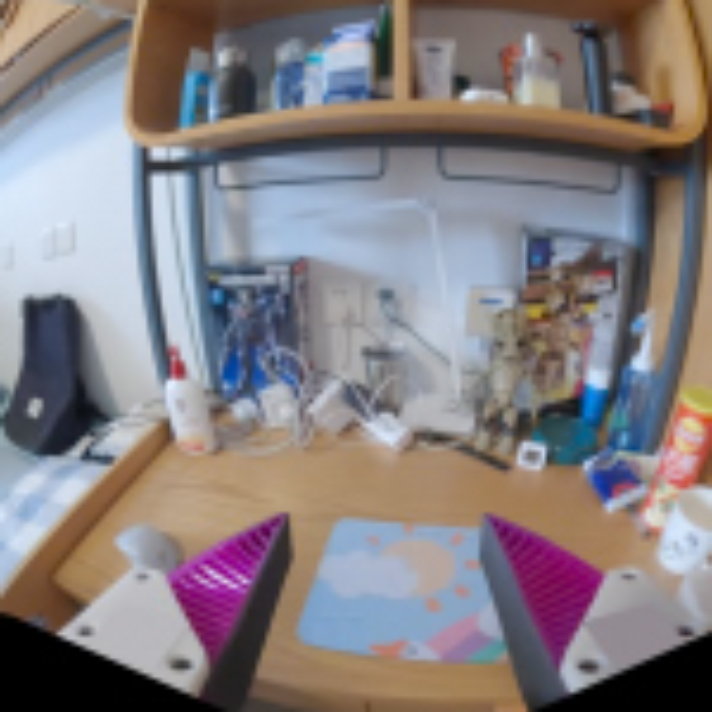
<question>what depth is the mouse at (144, 552) at
Report lengths in millimeters. Number only.</question>
<answer>445</answer>
<question>Where along the depth axis is the spot at pixel (367, 477), counting from the camera? Report lengths in millimeters. Number only.</question>
<answer>645</answer>
<question>Given the pale printed mat at (410, 605) and the spot at pixel (121, 182), return the one closer to the camera.</question>
<answer>pale printed mat at (410, 605)</answer>
<question>How far do you reckon the pale printed mat at (410, 605) is from the orange can at (695, 434)? Report lengths in millimeters. Number only.</question>
<answer>405</answer>
<question>Which one is more in the foreground, the wooden desk at (325, 486) or the loaded wall shelf at (396, 45)?</question>
<answer>loaded wall shelf</answer>
